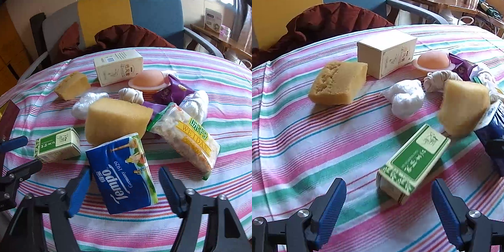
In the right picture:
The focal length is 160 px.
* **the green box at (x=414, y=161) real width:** 3.1 cm
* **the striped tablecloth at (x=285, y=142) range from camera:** 17.0 cm
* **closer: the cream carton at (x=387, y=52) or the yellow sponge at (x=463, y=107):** the yellow sponge
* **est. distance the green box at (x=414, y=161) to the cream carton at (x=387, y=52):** 16.4 cm
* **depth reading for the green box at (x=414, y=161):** 13.3 cm
